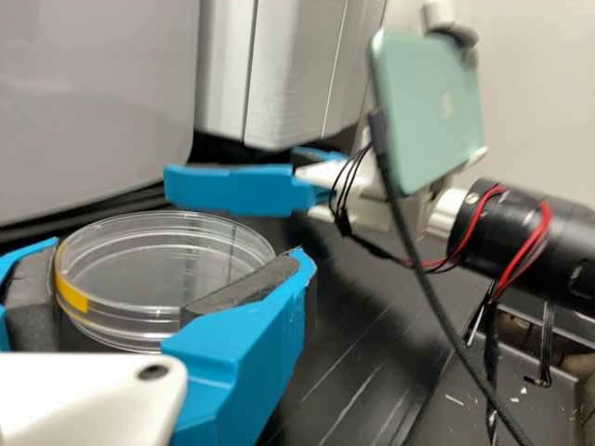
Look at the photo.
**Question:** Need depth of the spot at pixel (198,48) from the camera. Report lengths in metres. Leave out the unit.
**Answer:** 0.411

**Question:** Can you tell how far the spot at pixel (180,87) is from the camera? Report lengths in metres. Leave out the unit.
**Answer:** 0.380

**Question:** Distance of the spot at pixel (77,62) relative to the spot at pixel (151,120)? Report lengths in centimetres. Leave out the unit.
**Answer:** 8.1

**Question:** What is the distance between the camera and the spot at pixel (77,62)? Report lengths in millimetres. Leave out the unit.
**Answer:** 285

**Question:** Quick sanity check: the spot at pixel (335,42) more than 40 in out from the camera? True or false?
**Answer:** false

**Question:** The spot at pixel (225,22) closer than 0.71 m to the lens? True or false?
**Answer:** true

